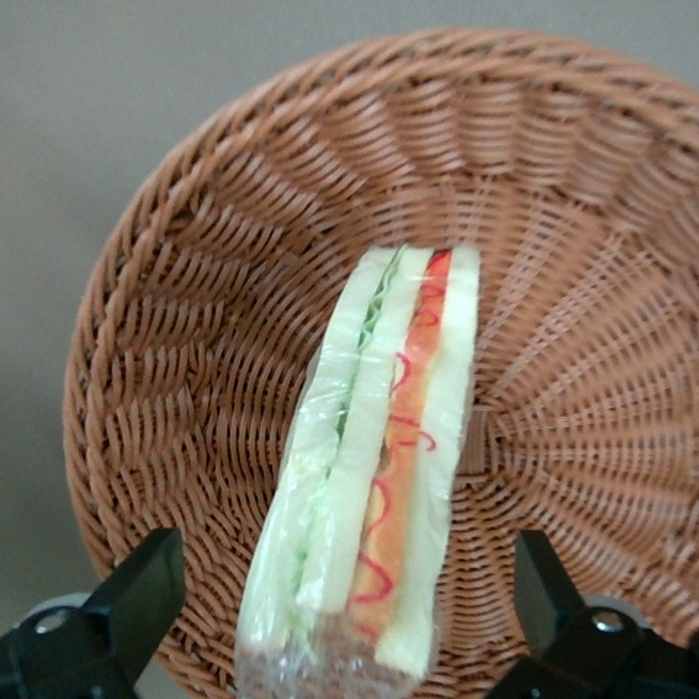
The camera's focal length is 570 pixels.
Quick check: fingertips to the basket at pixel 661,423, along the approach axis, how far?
7.6 centimeters ahead.
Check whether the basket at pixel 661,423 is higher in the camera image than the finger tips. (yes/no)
Yes.
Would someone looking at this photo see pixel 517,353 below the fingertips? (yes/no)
No.
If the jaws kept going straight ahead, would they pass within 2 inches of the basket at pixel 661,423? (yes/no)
no
